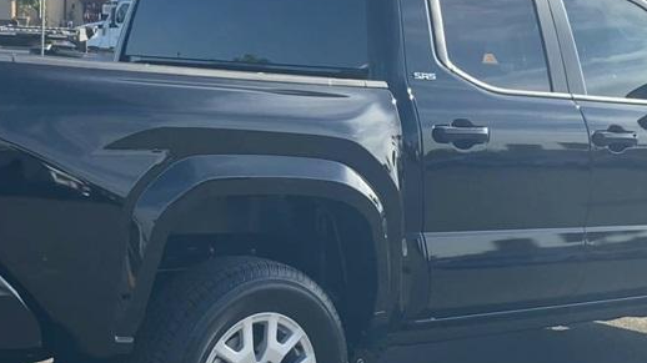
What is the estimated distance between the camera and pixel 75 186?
380 centimetres

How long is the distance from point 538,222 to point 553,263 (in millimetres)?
208

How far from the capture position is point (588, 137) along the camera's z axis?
5414mm

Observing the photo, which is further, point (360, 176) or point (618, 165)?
point (618, 165)

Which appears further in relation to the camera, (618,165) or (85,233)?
(618,165)

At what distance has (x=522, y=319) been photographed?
532 centimetres

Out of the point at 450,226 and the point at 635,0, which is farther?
the point at 635,0

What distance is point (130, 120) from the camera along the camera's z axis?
12.8 feet

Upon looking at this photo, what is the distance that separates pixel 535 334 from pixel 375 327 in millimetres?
2872

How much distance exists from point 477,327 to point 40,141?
7.06ft

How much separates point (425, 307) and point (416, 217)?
367 millimetres

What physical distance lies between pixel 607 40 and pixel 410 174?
1.59m

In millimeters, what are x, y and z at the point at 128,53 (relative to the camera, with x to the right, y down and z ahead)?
(-898, -590, 5783)

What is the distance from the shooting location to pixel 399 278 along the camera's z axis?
4.73m

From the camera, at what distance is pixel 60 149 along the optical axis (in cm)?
376

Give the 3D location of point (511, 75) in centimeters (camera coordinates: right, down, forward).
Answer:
(78, -44, 528)

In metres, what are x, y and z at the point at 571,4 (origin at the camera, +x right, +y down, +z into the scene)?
(1.11, -0.79, 5.70)

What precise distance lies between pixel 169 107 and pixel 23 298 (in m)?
0.75

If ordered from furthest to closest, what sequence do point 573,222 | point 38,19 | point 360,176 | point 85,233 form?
point 38,19
point 573,222
point 360,176
point 85,233

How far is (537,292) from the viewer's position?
5317 mm

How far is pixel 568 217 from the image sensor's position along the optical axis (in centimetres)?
537

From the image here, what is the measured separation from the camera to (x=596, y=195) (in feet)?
17.9

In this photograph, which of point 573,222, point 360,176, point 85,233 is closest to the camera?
point 85,233
